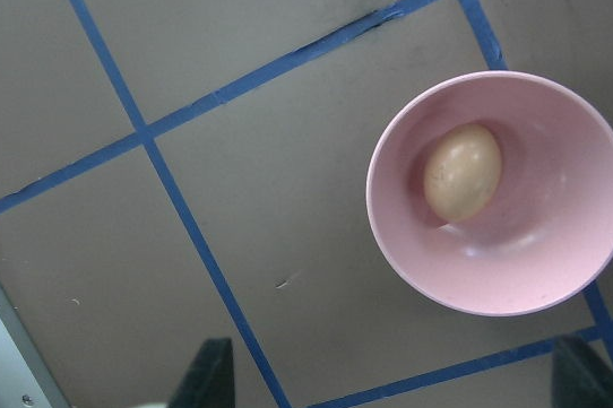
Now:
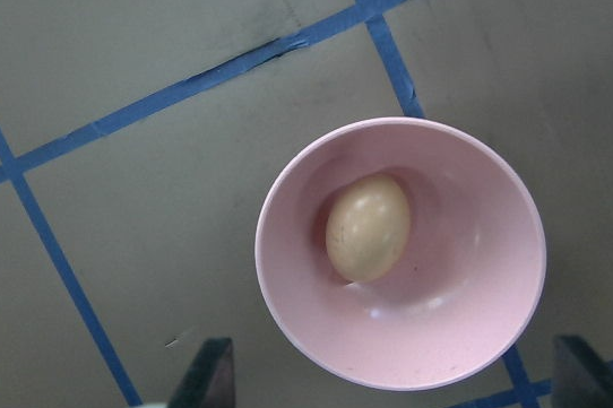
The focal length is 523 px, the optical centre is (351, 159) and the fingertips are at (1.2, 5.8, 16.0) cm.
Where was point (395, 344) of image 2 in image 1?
[488, 278]
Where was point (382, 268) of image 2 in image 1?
[475, 210]
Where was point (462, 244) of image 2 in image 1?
[548, 189]
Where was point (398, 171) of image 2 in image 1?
[489, 122]
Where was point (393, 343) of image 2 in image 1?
[486, 277]
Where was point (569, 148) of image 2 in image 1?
out of view
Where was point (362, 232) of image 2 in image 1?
[457, 178]
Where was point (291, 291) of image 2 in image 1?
[396, 231]
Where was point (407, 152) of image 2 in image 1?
[497, 104]
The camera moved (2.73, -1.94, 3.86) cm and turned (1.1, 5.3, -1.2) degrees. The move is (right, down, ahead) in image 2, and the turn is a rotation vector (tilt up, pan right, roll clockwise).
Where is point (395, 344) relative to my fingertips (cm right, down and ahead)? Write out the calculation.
In image 1: (488, 278)
Lens distortion: small
Without the rotation = (488, 278) rotated by (-1.1, -5.3, 1.2) degrees = (435, 289)
Shift in y = 289 - 344 = -55 px
Pixels from centre = 289 - 159 = 130 px
Depth = (focal length × move down - pixels from centre × move ahead) / shift = (523 × (-1.94) - 130 × 3.86) / (-55) = (-1014.62 - 501.8) / (-55) = -1516.42 / (-55) = 27.6 cm
Right of the camera = (x - centre x) × depth / focal length = (395 - 351) × 27.6 / 523 = 2.3 cm
Down from the camera = (y - centre y) × depth / focal length = (344 - 159) × 27.6 / 523 = 9.8 cm
From the fingertips = (right, down, depth) - fingertips = (2.3, 9.8, 27.6) - (1.2, 5.8, 16.0) = (1.1, 4.0, 11.6) cm
Is that point where the fingertips would close? no
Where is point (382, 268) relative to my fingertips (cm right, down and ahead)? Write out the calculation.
In image 1: (475, 210)
Lens distortion: small
Without the rotation = (475, 210) rotated by (-1.1, -5.3, 1.2) degrees = (424, 221)
Shift in y = 221 - 268 = -47 px
Pixels from centre = 221 - 159 = 62 px
Depth = (focal length × move down - pixels from centre × move ahead) / shift = (523 × (-1.94) - 62 × 3.86) / (-47) = (-1014.62 - 239.32) / (-47) = -1253.94 / (-47) = 26.7 cm
Right of the camera = (x - centre x) × depth / focal length = (382 - 351) × 26.7 / 523 = 1.6 cm
Down from the camera = (y - centre y) × depth / focal length = (268 - 159) × 26.7 / 523 = 5.6 cm
From the fingertips = (right, down, depth) - fingertips = (1.6, 5.6, 26.7) - (1.2, 5.8, 16.0) = (0.4, -0.2, 10.7) cm
Is that point where the fingertips would close? no
